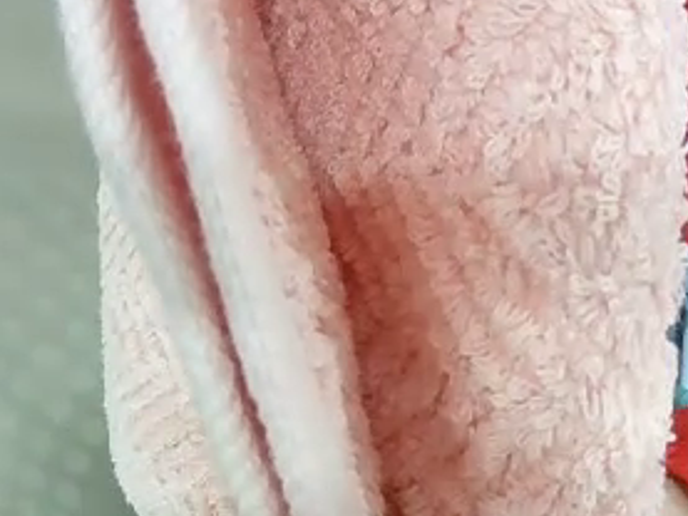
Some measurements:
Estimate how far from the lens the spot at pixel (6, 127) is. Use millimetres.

Maybe 429 mm.

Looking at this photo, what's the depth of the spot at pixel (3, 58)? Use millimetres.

I'd estimate 423 mm.

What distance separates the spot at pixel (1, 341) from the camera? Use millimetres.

Approximately 444 mm.

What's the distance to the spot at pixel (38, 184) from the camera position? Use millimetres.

Around 441 mm.

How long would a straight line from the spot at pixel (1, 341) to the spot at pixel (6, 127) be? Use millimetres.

~111 mm

